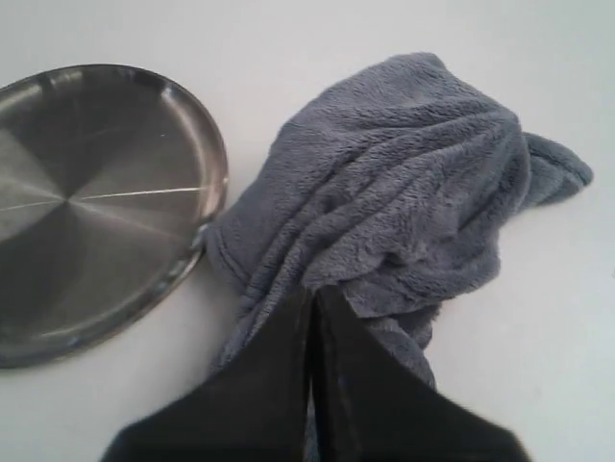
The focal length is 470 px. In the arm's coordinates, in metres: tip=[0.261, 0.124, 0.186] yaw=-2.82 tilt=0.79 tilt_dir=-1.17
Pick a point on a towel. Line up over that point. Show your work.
Towel: at (381, 197)
Where the gripper would land: (327, 398)
Error right in the image ≈ 0.030 m
Error up in the image ≈ 0.086 m
Image right, in the arm's axes = (cos(yaw), sin(yaw)) = (cos(-2.82), sin(-2.82)) = (-0.949, -0.316)
Image up, in the arm's axes = (-sin(yaw), cos(yaw)) = (0.316, -0.949)
Move = error right × image right + error up × image up = 0.030 × (-0.949, -0.316) + 0.086 × (0.316, -0.949) = (-0.001, -0.091) m
Goal = tip + move = (0.261, 0.124) + (-0.001, -0.091) = (0.260, 0.033) m
Distance to move = √((-0.001)² + (-0.091)²) = 0.091 m
Lined up already (within 0.02 m)? 0.091 ≥ 0.02, so no
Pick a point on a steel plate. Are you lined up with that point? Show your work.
Steel plate: at (113, 159)
Where the gripper would land: (327, 398)
Error right in the image ≈ -0.174 m
Error up in the image ≈ 0.183 m
Image right, in the arm's axes = (cos(yaw), sin(yaw)) = (cos(-2.82), sin(-2.82)) = (-0.949, -0.316)
Image up, in the arm's axes = (-sin(yaw), cos(yaw)) = (0.316, -0.949)
Move = error right × image right + error up × image up = -0.174 × (-0.949, -0.316) + 0.183 × (0.316, -0.949) = (0.223, -0.119) m
Goal = tip + move = (0.261, 0.124) + (0.223, -0.119) = (0.484, 0.005) m
Distance to move = √(0.223² + (-0.119)²) = 0.253 m
Lined up (within 0.02 m)? 0.253 ≥ 0.02, so no
